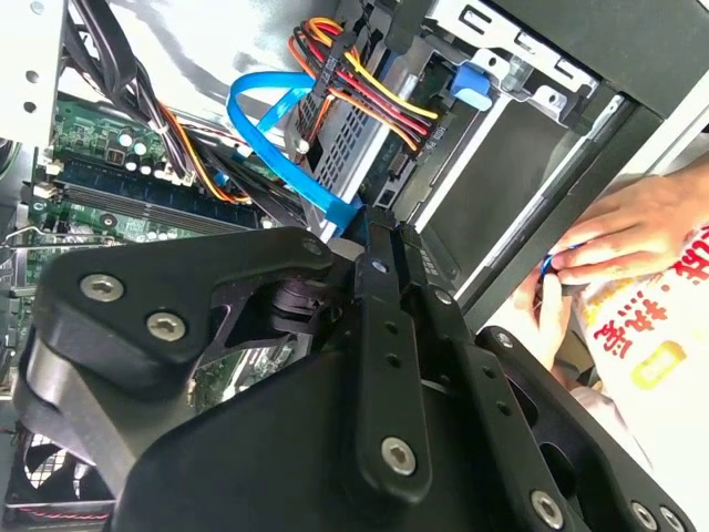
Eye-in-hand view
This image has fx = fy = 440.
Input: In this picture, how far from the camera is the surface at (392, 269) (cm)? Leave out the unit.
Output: 12.1
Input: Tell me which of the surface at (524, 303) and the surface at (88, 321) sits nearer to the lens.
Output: surface at (88, 321)
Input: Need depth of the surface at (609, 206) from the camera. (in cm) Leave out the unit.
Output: 43.7
